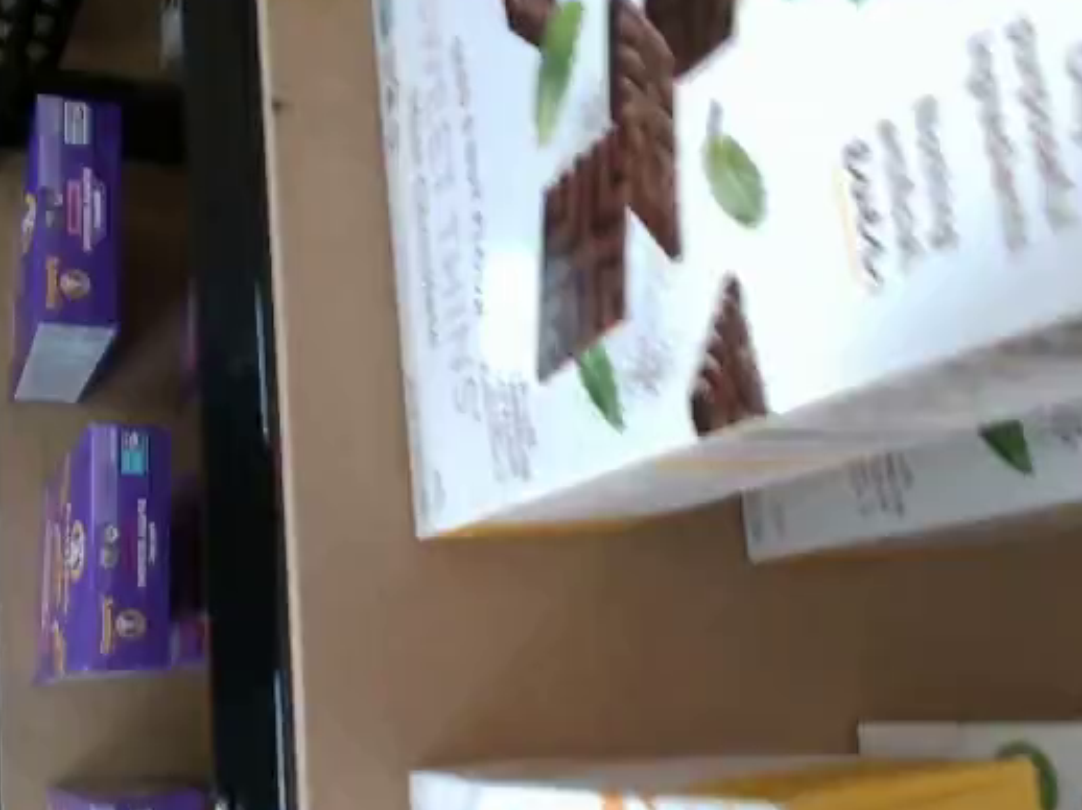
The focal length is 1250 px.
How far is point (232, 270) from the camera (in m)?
0.330
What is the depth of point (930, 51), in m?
0.150
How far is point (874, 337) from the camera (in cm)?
15.9
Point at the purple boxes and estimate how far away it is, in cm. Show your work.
Position in the image: (103, 550)
Edges: (103, 670), (110, 422)
Size in the image = sqrt((110 - 103)^2 + (670 - 422)^2) = 248 px
Real size ≈ 14.0 cm
Distance from the camera = focal length * real size / size in the image = 1250 * 14.0 / 248 = 70.6 cm
